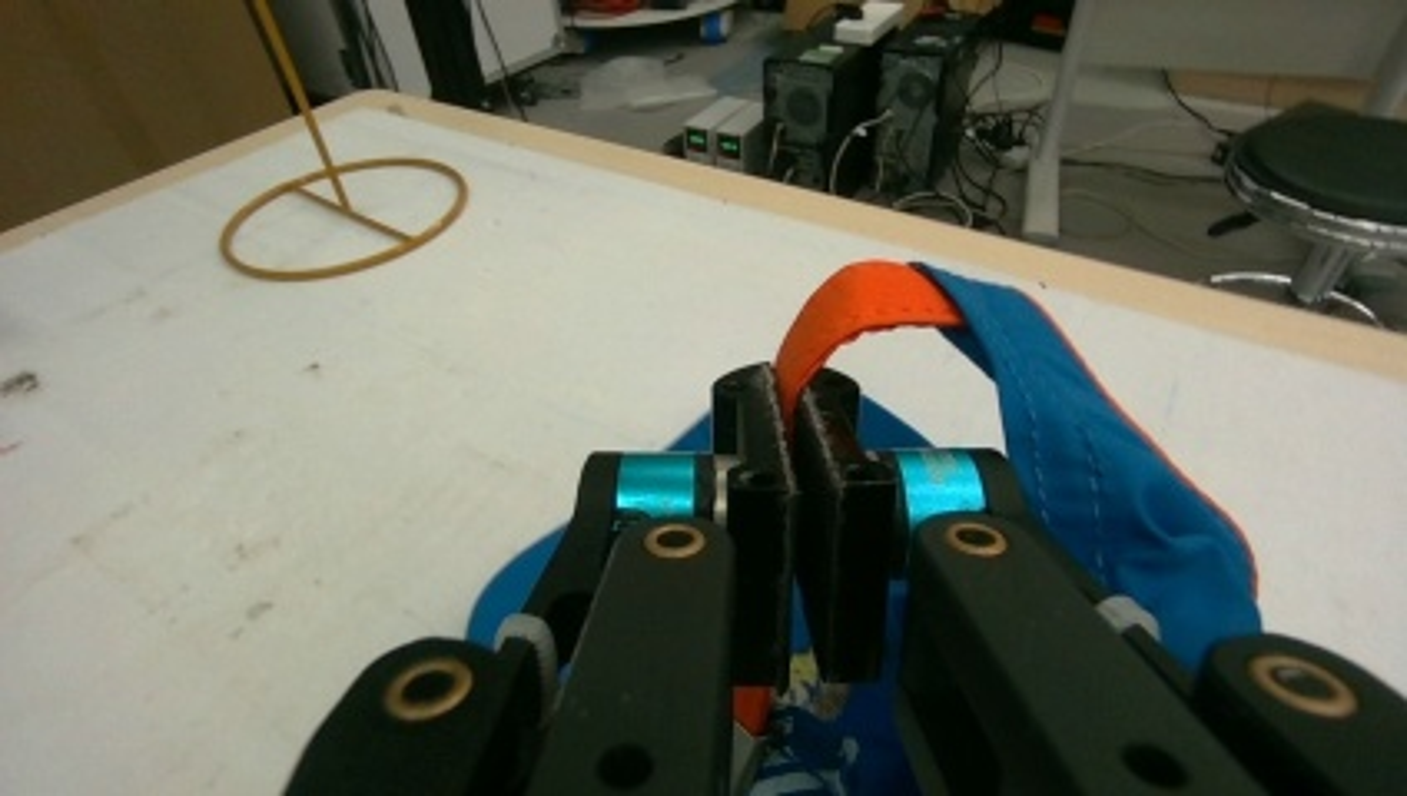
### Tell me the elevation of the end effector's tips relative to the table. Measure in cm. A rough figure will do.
14 centimeters

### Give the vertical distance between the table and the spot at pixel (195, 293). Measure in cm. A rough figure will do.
0 centimeters

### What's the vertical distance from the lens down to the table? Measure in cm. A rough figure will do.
22 centimeters

